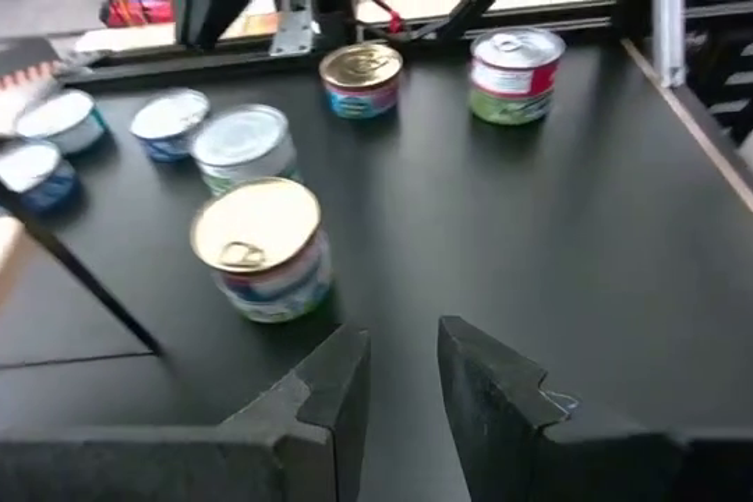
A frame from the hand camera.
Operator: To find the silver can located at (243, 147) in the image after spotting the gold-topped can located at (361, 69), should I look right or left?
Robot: left
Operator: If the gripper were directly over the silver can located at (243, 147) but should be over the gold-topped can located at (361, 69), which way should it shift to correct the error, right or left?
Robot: right
